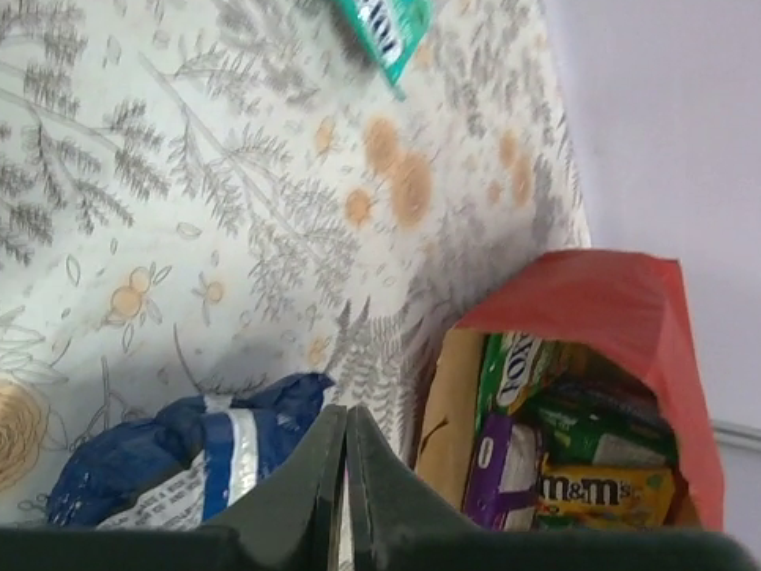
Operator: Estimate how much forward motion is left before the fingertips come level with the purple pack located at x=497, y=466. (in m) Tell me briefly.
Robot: Roughly 0.151 m ahead of the tips.
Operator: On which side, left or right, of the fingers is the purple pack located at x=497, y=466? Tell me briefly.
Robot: Right.
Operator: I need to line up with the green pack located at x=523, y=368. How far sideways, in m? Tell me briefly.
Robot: Looks like 0.141 m to the right.
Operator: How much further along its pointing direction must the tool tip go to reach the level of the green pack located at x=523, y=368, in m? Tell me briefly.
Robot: Looks like 0.225 m.
